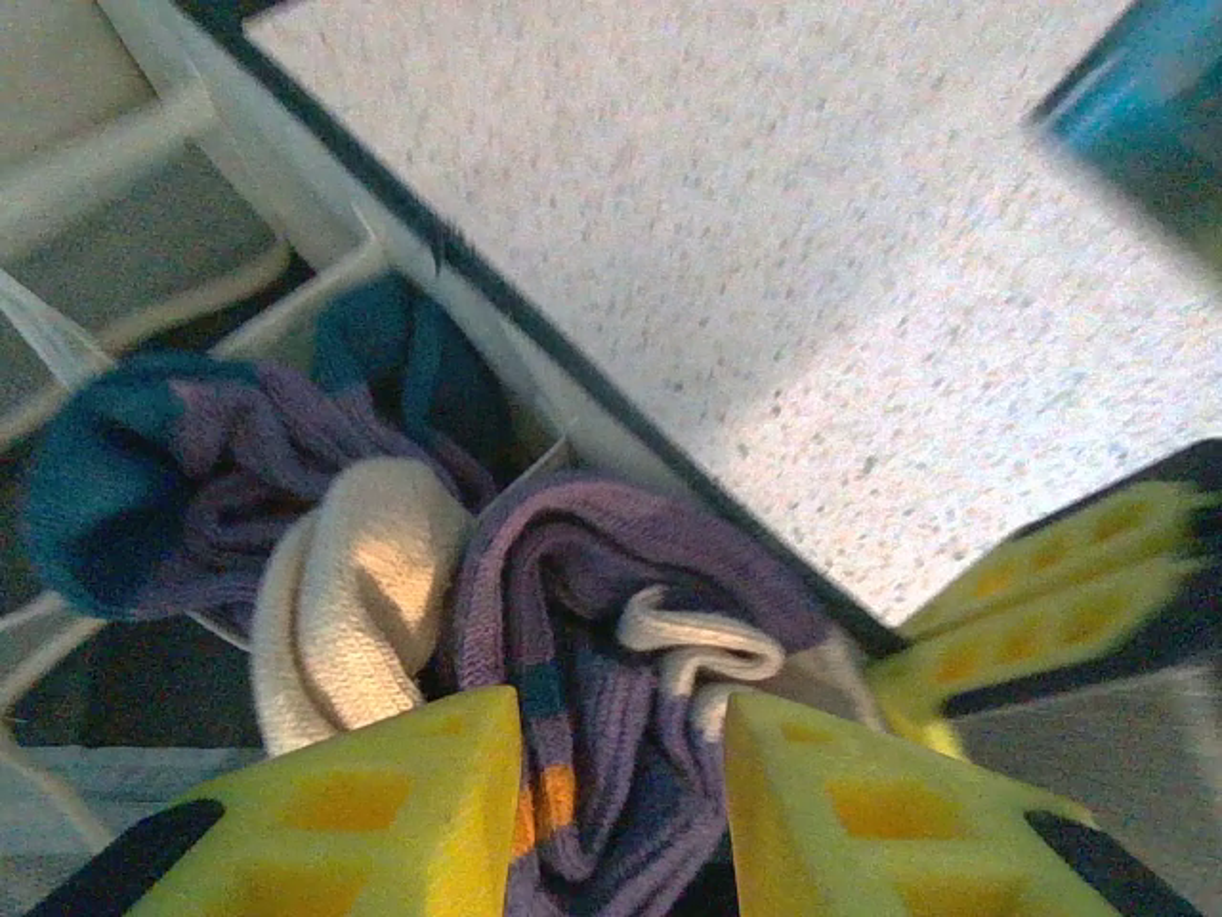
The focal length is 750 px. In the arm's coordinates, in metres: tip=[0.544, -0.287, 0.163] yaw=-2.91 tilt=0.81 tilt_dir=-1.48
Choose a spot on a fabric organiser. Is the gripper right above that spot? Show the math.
Fabric organiser: at (379, 239)
Where the gripper would land: (587, 724)
Error right in the image ≈ -0.050 m
Error up in the image ≈ 0.107 m
Image right, in the arm's axes = (cos(yaw), sin(yaw)) = (cos(-2.91), sin(-2.91)) = (-0.973, -0.230)
Image up, in the arm's axes = (-sin(yaw), cos(yaw)) = (0.230, -0.973)
Move = error right × image right + error up × image up = -0.050 × (-0.973, -0.230) + 0.107 × (0.230, -0.973) = (0.073, -0.093) m
Goal = tip + move = (0.544, -0.287) + (0.073, -0.093) = (0.617, -0.380) m
Length of the move = √(0.073² + (-0.093)²) = 0.118 m
Lined up (within 0.02 m)? 0.118 ≥ 0.02, so no
